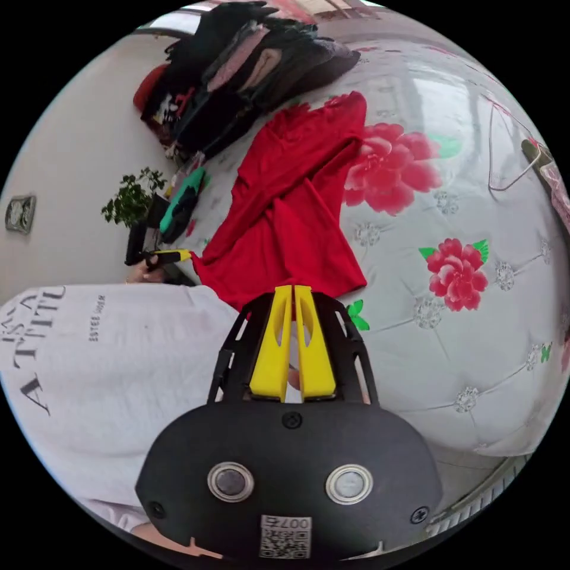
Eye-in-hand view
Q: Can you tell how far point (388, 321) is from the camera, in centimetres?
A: 16.4
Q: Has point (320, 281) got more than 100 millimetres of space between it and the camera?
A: Yes.
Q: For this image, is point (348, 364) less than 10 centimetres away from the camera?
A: Yes.
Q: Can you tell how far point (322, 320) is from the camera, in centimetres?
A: 8.9
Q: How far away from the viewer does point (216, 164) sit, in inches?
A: 21.7
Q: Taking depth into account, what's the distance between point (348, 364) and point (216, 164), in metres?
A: 0.809
